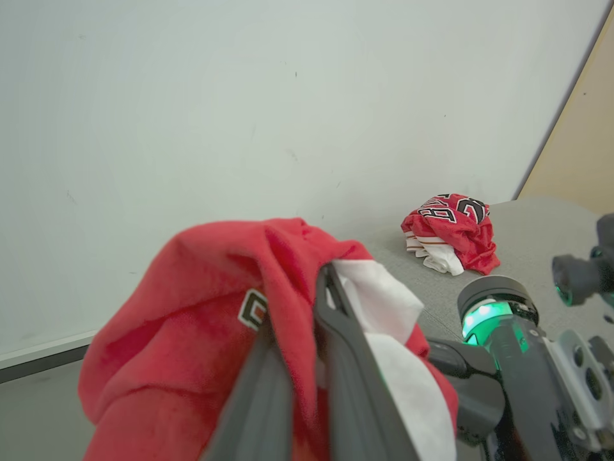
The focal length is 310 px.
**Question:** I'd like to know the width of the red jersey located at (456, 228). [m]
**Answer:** 0.151 m

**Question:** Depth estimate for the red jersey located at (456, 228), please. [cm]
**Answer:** 50.4 cm

